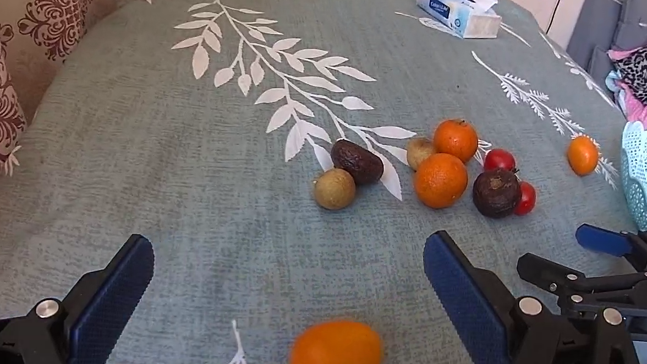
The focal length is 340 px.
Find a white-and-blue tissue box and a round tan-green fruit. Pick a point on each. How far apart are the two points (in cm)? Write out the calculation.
White-and-blue tissue box: pixel (457, 15), depth ≈ 43.8 cm
Round tan-green fruit: pixel (334, 189), depth ≈ 20.4 cm
Difference in the image plane ≈ 31.2 cm
Depth difference = 43.8 - 20.4 = 23.4 cm
Total distance = sqrt(difference in the image plane^2 + depth difference^2) = sqrt(31.2^2 + 23.4^2) = 39.0 cm
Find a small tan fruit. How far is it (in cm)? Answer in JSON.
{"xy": [420, 152], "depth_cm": 24.1}
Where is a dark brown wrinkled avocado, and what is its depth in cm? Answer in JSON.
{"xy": [356, 161], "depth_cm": 21.5}
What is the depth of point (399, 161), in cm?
25.8
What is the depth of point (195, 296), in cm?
16.3
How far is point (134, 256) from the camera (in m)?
0.094
